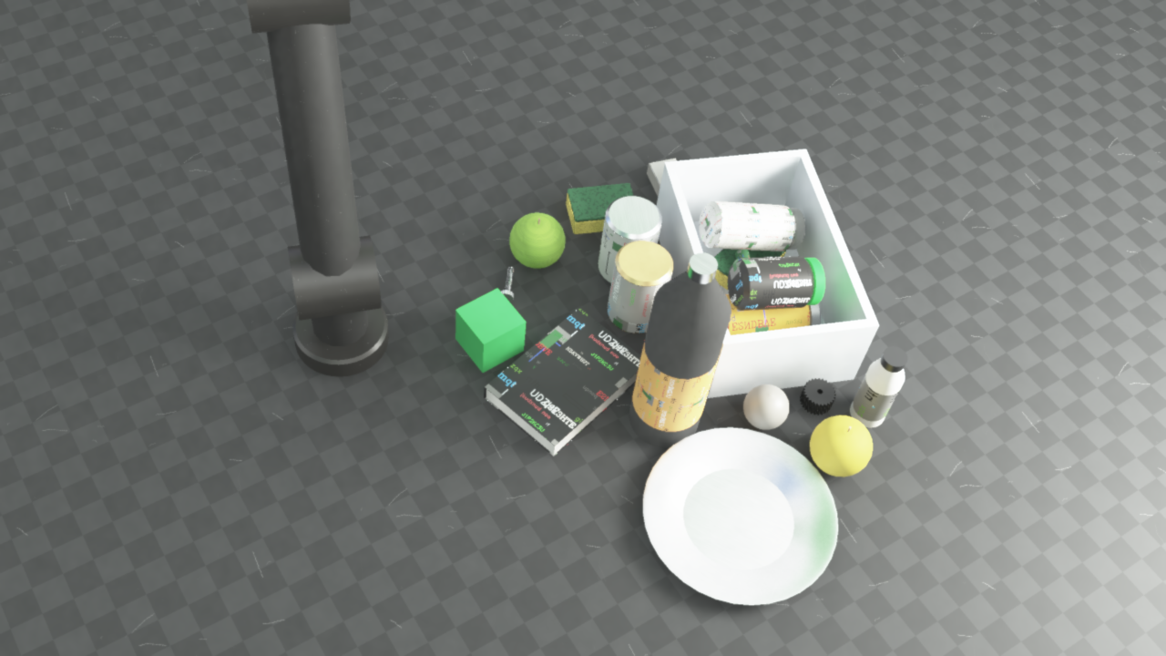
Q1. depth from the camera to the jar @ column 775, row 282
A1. ~1.54 metres

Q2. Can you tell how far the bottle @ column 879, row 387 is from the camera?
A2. ~1.53 metres

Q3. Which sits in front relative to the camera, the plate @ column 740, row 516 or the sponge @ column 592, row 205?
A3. the plate

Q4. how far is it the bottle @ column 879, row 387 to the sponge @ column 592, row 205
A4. ~0.47 metres

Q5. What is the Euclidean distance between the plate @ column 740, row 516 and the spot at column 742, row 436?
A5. ~0.10 metres

